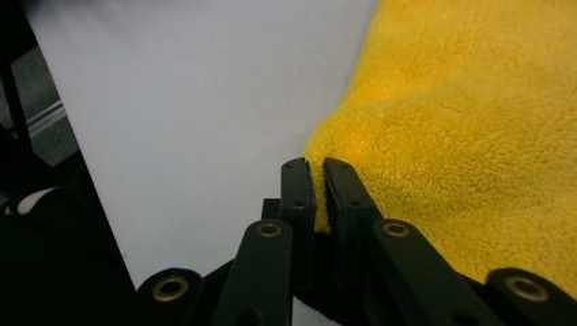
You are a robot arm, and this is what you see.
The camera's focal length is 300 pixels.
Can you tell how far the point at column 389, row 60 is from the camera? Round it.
15 cm
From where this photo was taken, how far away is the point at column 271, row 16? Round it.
20 cm
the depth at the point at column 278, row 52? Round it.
19 cm
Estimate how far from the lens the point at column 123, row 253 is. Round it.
14 cm
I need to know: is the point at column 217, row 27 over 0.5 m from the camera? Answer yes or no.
no
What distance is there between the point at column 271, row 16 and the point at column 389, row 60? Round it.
10 cm
